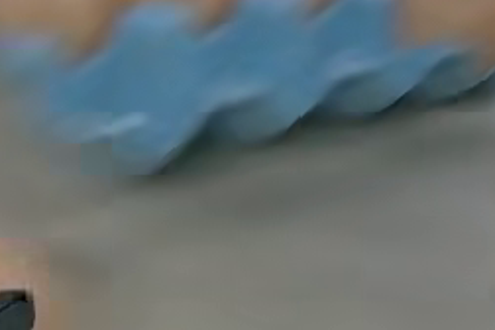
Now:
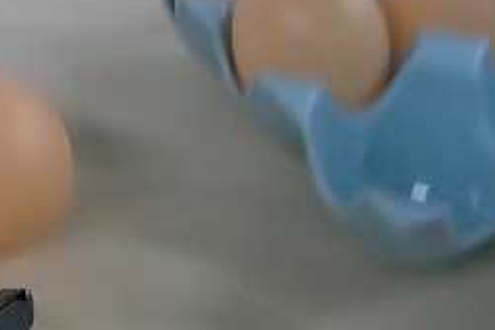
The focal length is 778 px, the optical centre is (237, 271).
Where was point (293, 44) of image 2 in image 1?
[27, 7]
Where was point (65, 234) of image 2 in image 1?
out of view
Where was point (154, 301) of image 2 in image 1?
out of view
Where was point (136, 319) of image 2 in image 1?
out of view
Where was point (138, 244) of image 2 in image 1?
out of view
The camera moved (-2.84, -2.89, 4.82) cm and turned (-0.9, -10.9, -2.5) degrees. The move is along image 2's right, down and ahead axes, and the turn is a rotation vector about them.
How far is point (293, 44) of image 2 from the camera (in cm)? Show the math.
Same point in image 1: (27, 7)
Lens distortion: small
With the camera's turn undone = (27, 7) rotated by (0.9, 10.9, 2.5) degrees = (191, -4)
Disparity in x = 191 − 293 = -102 px
Pixels from centre = 191 − 237 = -46 px
Depth = (focal length × move right − pixels from centre × move ahead) ÷ disparity = (778 × (-2.84) − (-46) × 4.82) ÷ (-102) = (-2209.52 − (-221.72)) ÷ (-102) = -1987.8 ÷ (-102) = 19.5 cm
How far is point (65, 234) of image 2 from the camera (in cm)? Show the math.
Same point in image 1: out of view, so can't triangulate
Depth by eye ≈ 18.4 cm
